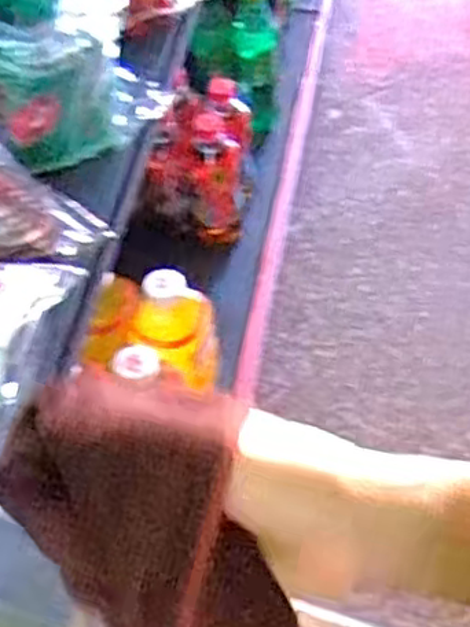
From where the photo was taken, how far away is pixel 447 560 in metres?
0.324

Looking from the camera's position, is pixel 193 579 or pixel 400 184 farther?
pixel 400 184

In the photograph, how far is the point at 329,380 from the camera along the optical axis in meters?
1.242

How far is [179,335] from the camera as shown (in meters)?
0.987

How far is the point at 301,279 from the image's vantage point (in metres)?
1.339

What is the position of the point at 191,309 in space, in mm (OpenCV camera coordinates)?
(-48, -4, 969)

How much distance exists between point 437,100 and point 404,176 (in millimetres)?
195

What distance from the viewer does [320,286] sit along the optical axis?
4.399ft

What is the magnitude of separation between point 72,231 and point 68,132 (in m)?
0.088

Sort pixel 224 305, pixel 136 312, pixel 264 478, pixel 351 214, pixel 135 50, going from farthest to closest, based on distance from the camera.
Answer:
1. pixel 351 214
2. pixel 224 305
3. pixel 136 312
4. pixel 135 50
5. pixel 264 478

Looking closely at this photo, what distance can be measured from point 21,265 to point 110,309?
364 mm

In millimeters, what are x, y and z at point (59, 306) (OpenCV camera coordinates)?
(-122, -5, 605)

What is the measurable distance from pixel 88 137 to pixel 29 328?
0.707ft

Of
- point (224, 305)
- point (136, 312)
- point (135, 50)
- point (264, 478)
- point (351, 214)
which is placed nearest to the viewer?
point (264, 478)

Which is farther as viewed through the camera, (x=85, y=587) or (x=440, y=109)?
(x=440, y=109)

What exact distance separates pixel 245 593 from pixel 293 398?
91.1 cm

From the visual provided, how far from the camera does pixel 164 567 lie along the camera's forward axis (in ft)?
1.023

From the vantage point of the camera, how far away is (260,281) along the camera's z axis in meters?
1.323

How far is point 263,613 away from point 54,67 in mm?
451

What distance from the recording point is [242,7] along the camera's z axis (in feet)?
3.868

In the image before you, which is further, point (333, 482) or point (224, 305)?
point (224, 305)

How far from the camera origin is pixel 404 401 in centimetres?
121.4

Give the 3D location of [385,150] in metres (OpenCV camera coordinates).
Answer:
(0.268, -0.291, 1.508)
